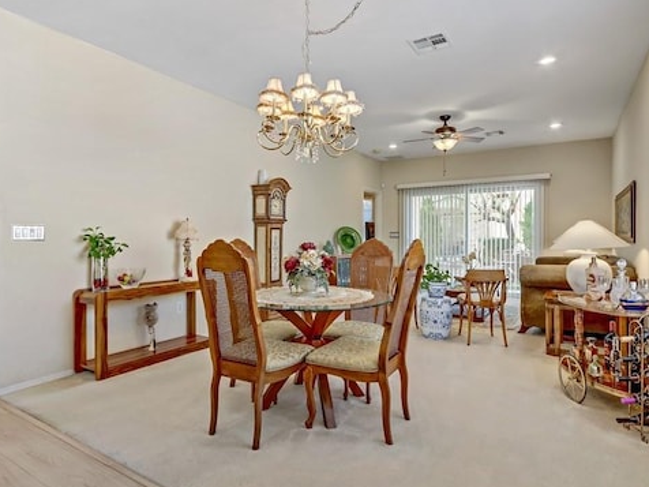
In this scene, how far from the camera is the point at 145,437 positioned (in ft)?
7.74

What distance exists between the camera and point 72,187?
342cm

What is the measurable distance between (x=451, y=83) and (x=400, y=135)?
2.08 metres

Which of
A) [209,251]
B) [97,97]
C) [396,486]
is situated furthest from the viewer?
[97,97]

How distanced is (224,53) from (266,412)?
2.98 metres

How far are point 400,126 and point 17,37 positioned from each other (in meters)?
4.37

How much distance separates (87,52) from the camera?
3511mm

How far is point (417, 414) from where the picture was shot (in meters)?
2.68

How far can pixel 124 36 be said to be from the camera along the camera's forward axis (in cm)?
337

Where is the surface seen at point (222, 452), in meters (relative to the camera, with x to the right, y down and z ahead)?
(-0.54, 1.11, 2.20)

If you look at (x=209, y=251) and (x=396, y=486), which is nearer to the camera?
(x=396, y=486)

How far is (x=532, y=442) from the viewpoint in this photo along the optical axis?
7.55 ft

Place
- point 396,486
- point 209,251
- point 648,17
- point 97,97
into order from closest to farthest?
point 396,486, point 209,251, point 648,17, point 97,97

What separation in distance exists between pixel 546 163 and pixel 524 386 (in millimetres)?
5028

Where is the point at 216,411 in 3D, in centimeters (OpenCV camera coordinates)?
(-63, 97, 240)

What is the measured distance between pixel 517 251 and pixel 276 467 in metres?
6.54

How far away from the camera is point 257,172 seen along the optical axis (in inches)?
209

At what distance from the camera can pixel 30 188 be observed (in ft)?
10.4

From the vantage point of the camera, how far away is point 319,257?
3010 mm

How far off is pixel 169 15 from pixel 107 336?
2.54 meters

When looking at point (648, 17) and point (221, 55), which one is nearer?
point (648, 17)

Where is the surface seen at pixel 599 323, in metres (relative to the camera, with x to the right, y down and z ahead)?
(2.66, 0.78, 4.02)

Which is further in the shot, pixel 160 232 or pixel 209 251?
pixel 160 232
